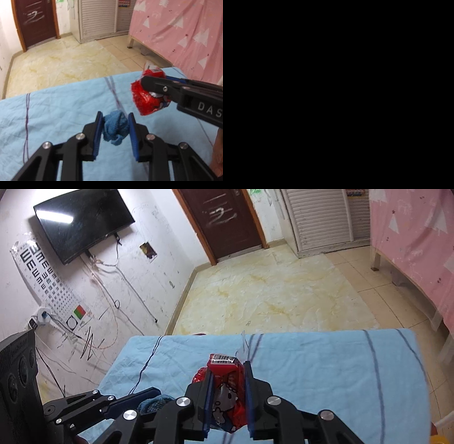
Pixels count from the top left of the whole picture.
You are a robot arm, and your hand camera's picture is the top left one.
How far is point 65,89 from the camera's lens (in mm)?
238

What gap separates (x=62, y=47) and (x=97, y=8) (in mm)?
962

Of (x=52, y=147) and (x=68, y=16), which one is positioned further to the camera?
(x=68, y=16)

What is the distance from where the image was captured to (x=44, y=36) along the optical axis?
1.882 m

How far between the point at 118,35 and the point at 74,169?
8.205 ft

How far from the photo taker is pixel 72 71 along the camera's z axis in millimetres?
1409

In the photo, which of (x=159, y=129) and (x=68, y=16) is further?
(x=68, y=16)

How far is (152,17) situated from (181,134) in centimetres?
154.1

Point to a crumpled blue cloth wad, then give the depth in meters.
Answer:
(115, 129), 0.098 meters

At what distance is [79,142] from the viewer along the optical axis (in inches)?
2.80

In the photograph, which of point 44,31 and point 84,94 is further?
point 44,31

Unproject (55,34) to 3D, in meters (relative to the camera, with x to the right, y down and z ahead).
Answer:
(-1.227, -1.225, 2.006)

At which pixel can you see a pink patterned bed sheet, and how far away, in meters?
(185, 20), 0.896 meters

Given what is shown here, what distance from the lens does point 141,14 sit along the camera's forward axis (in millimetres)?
1308

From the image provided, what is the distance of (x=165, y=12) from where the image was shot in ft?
3.409

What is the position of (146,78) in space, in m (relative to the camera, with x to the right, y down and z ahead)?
(0.042, -0.015, 0.131)

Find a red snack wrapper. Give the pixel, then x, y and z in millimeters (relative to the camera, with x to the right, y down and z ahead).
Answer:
(145,100), at (41, 12, 131)

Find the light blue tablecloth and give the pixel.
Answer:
(49, 116)

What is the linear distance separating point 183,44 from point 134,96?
52.45 inches

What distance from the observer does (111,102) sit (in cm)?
22.7

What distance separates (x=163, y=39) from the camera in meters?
1.230
